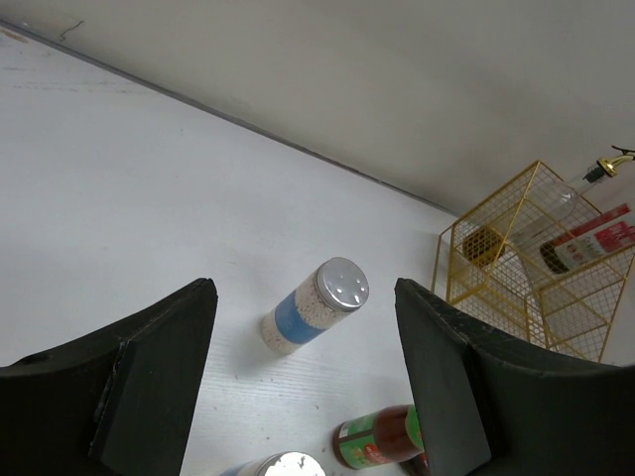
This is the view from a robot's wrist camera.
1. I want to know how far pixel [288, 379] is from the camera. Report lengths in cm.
Around 46.8 cm.
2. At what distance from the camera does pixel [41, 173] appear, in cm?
Around 43.8 cm.
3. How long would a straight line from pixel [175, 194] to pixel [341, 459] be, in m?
Around 0.391 m.
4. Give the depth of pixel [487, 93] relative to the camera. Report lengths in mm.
Around 670 mm.
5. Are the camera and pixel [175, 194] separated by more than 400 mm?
Yes.
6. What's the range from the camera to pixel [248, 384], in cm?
Around 43.9 cm.
